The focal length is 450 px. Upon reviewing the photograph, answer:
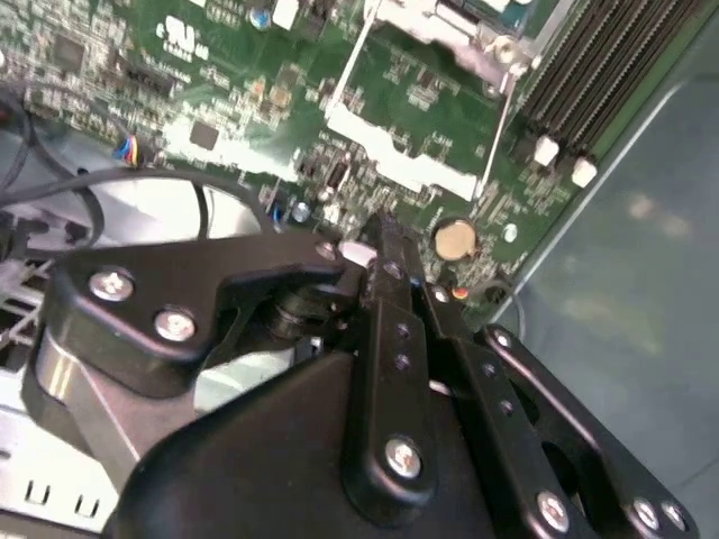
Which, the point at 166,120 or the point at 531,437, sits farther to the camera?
the point at 166,120

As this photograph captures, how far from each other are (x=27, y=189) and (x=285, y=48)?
0.120 metres

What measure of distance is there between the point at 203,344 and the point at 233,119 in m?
0.144

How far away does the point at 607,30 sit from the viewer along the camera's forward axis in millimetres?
175

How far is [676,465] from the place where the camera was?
0.299m

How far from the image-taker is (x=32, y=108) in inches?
7.25

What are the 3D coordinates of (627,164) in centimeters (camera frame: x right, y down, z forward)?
(11.5, -4.4, 18.9)

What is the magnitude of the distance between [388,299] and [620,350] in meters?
0.192

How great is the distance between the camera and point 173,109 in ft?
0.611

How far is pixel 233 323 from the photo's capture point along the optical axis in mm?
96

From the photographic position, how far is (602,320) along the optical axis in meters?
0.226

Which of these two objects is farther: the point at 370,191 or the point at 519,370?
the point at 370,191

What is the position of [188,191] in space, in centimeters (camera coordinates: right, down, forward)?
(-8.2, -3.7, 21.5)

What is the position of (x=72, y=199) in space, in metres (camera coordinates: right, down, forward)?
(-0.140, -0.033, 0.217)

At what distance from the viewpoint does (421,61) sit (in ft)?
0.590

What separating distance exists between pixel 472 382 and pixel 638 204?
0.134 meters

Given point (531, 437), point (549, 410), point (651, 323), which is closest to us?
point (531, 437)

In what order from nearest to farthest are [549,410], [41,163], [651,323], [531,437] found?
[531,437] < [549,410] < [41,163] < [651,323]

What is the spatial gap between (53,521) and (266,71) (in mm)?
204

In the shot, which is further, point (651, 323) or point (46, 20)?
point (651, 323)

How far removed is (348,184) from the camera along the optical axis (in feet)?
0.669

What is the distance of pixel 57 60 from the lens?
0.577 feet
